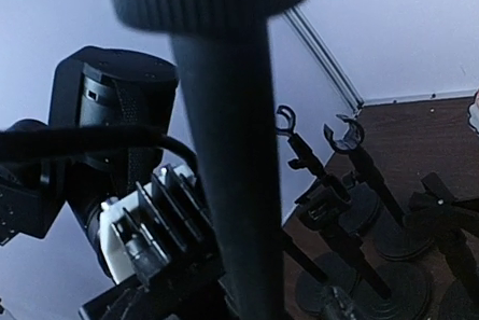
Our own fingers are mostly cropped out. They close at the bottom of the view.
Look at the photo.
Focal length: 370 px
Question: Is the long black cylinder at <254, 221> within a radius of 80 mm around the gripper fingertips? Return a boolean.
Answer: true

